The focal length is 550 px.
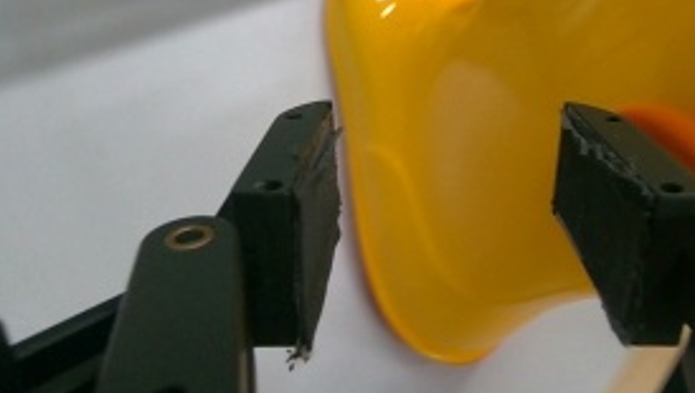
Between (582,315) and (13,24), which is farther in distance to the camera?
(582,315)

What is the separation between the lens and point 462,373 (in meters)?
0.22

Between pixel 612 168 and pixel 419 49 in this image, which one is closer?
pixel 612 168

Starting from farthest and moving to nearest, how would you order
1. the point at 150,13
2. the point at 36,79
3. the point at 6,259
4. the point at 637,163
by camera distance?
the point at 150,13 → the point at 36,79 → the point at 6,259 → the point at 637,163

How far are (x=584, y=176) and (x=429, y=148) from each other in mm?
108

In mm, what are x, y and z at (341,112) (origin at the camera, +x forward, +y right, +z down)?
(241, -2, -37)

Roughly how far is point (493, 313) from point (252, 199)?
0.432ft

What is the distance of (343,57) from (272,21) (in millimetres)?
39

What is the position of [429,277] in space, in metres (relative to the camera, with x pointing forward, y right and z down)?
(0.196, 0.030, 0.029)

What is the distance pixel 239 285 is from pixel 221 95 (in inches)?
6.82

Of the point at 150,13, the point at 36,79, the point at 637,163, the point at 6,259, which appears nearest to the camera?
the point at 637,163

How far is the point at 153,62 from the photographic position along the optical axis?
225 millimetres

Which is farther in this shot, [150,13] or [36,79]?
[150,13]

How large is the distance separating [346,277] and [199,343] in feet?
0.53

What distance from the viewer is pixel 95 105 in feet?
0.69

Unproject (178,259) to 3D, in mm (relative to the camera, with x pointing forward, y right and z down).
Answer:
(73, -21, 8)

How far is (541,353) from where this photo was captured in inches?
9.32

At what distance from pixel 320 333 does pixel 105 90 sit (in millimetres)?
120

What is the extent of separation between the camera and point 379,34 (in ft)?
0.76

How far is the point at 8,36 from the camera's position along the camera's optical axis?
208 mm

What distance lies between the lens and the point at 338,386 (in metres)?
0.20

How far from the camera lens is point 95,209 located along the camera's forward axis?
196 mm

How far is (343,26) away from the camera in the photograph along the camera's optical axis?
0.25 meters
